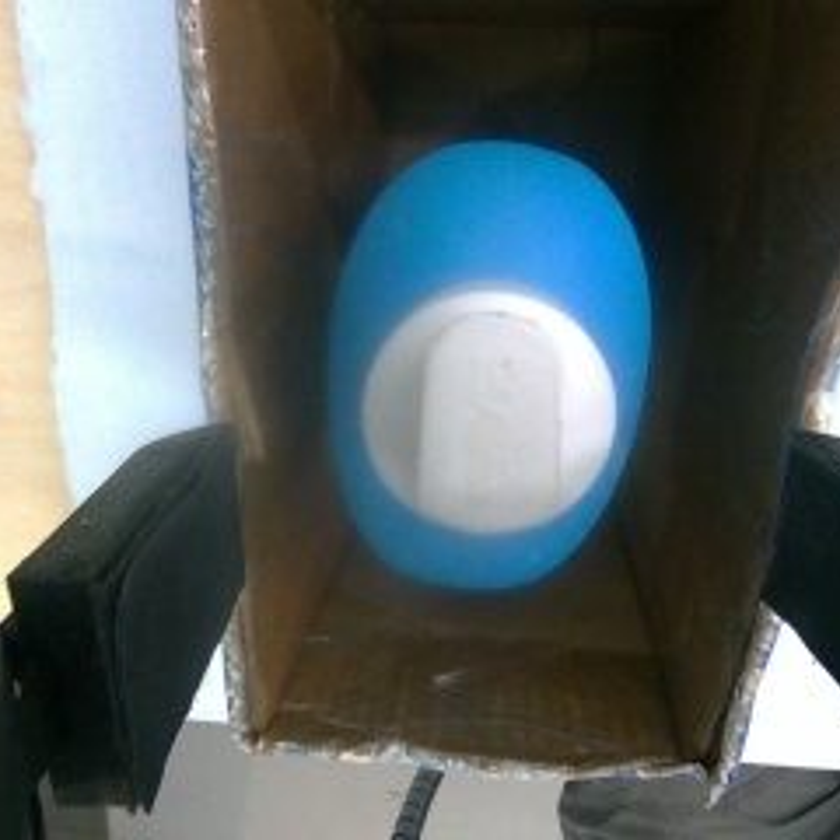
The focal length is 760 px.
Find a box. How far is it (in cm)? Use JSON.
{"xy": [733, 103], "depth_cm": 17.0}
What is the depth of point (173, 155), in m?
0.278
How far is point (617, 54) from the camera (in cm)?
25.0
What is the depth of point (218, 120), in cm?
11.5
